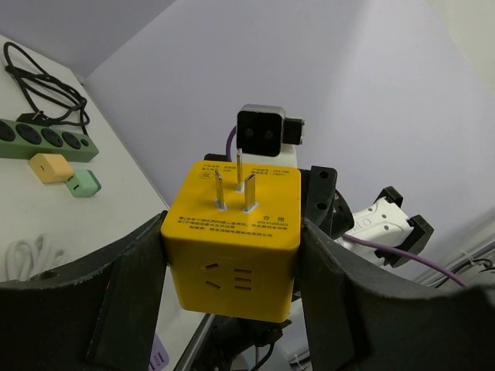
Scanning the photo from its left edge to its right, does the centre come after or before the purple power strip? after
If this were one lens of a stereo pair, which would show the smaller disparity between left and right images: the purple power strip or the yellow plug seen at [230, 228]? the purple power strip
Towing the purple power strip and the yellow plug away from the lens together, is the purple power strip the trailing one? no
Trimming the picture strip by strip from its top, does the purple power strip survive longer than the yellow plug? yes
